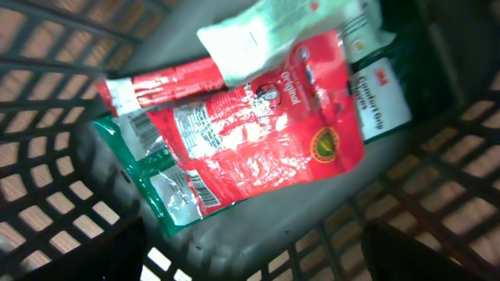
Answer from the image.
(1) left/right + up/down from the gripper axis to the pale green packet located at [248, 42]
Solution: Left: 0.002 metres and up: 0.055 metres.
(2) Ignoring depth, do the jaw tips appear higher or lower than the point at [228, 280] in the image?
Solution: Higher.
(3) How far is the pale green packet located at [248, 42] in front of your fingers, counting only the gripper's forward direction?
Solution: Approx. 0.136 metres.
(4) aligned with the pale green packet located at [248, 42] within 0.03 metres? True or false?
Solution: False.
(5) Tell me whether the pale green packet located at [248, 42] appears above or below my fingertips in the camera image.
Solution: Above.
